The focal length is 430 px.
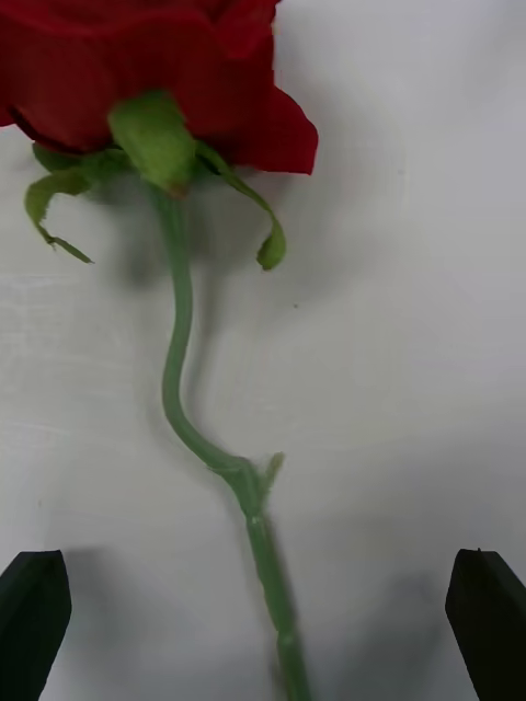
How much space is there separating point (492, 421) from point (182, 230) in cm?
10.0

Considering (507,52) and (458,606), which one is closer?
(458,606)

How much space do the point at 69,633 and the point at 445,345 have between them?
0.124 m

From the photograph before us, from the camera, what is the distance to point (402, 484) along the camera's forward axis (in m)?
0.115

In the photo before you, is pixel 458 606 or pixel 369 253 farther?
pixel 369 253

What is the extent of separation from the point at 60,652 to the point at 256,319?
9.9 centimetres

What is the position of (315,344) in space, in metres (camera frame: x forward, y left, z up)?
(0.117, -0.015, 0.002)

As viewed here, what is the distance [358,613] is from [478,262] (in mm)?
101

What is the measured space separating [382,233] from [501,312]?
1.58 inches

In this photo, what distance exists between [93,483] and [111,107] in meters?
0.088

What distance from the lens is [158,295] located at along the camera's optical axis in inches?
4.60

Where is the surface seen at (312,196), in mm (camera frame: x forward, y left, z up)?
(121, -15, 44)

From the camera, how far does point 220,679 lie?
108 millimetres

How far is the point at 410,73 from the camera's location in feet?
0.414

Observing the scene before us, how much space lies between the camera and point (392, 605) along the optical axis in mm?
112

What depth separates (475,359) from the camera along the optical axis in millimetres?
119

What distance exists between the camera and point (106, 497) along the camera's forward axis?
0.111 meters

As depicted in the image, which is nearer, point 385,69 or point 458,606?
point 458,606

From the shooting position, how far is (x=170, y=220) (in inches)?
4.56

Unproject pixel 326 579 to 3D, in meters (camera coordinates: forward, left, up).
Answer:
(0.112, -0.017, -0.060)

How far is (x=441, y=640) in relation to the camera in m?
0.111
